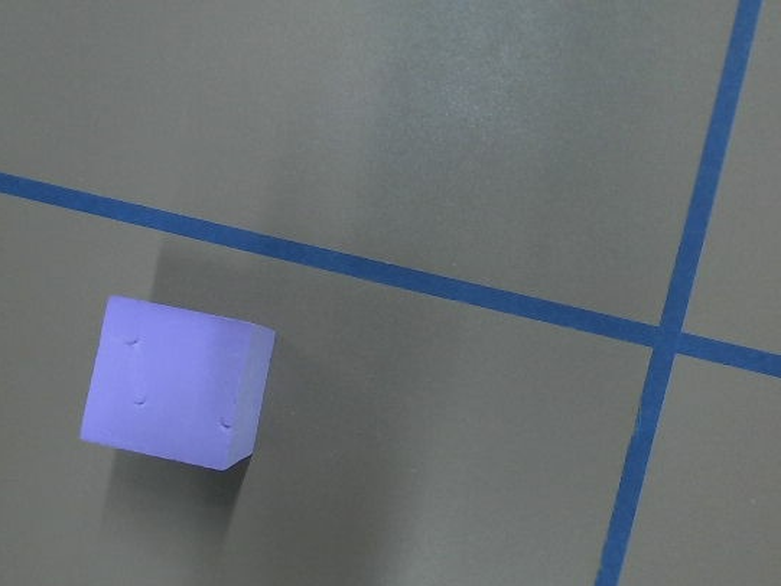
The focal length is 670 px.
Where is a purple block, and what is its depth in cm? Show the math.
Location: (179, 375)
Endpoints: (163, 456), (193, 312)
Span in pixels = sqrt((193 - 163)^2 + (456 - 312)^2) = 147 px
Physical span: about 5.9 cm
Distance from the camera = focal length * physical span / span in pixels = 670 * 5.9 / 147 = 26.9 cm
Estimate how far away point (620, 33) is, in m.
0.31
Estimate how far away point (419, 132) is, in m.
0.32
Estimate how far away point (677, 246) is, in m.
0.31
